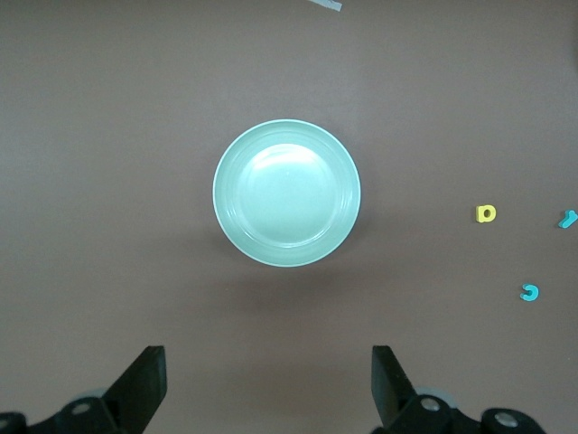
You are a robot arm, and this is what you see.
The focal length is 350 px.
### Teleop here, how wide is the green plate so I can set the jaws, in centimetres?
Maybe 19.7 cm.

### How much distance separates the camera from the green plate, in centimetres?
The depth is 48.8 cm.

